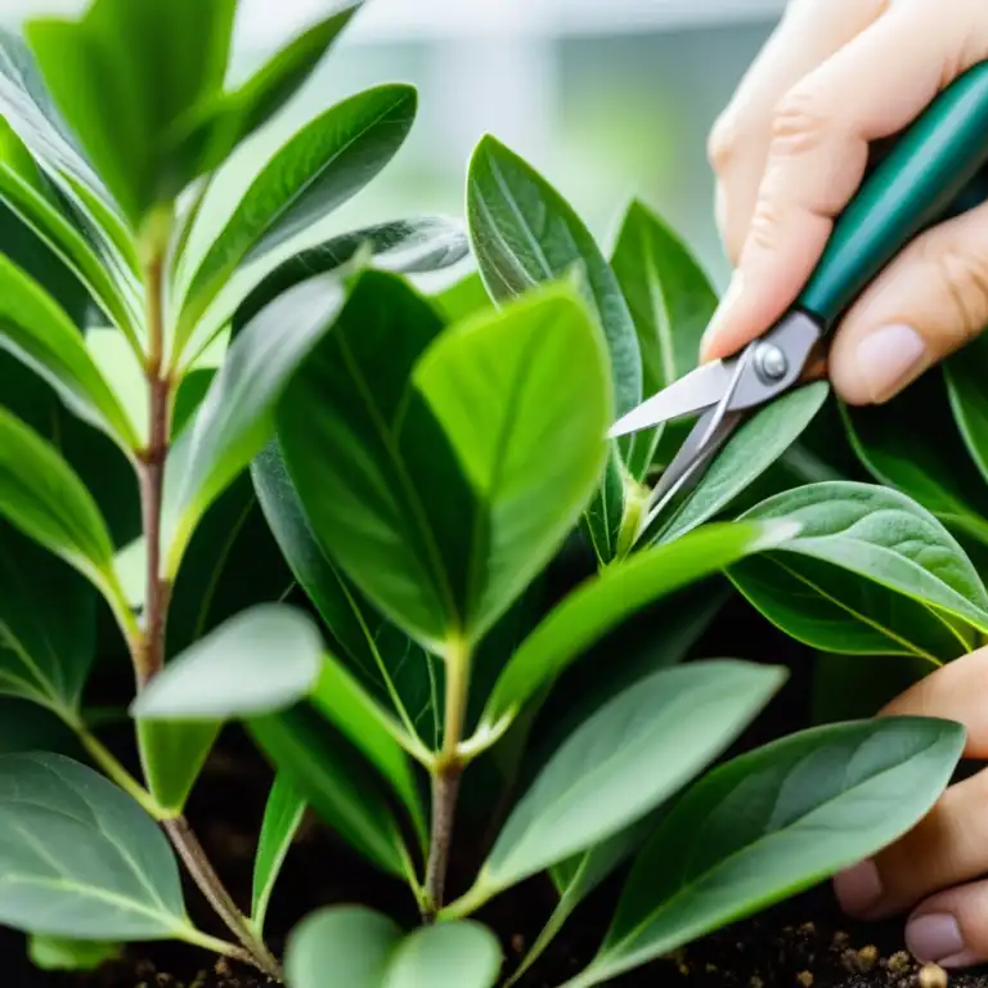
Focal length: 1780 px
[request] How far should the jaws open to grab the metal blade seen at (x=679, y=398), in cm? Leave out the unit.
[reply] 0.8
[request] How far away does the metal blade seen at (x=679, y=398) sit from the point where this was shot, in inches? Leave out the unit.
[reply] 16.5
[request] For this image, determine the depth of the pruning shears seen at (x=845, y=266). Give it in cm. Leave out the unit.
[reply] 45.0
